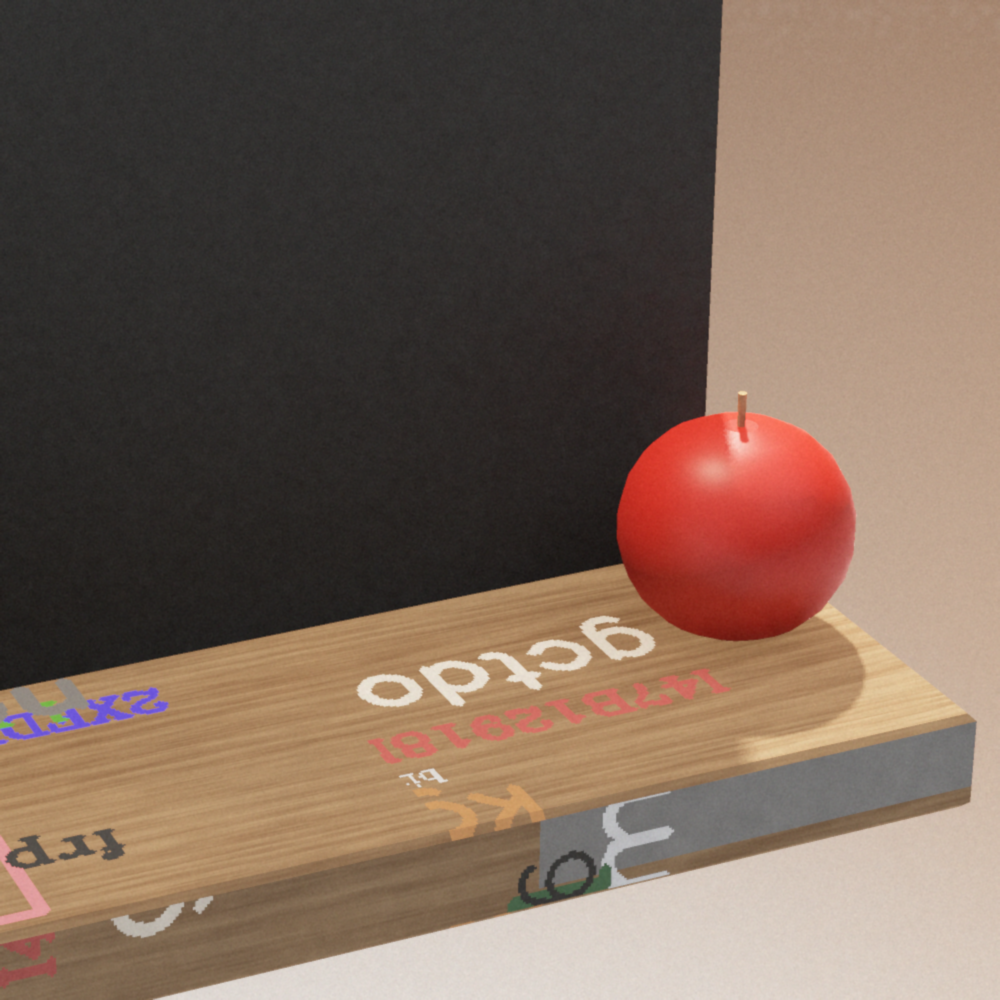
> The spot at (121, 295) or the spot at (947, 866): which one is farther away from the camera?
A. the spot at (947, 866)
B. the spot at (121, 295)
A. the spot at (947, 866)
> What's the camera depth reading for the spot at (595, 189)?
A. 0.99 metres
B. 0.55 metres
A. 0.99 metres
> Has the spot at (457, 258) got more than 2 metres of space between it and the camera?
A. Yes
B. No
B. No
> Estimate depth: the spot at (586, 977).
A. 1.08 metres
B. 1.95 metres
B. 1.95 metres
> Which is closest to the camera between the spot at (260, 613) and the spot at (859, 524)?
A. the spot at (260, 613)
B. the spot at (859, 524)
A. the spot at (260, 613)
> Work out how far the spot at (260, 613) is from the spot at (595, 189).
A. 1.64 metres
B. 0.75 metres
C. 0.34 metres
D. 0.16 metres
D. 0.16 metres
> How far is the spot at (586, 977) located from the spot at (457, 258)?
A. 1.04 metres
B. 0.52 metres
A. 1.04 metres
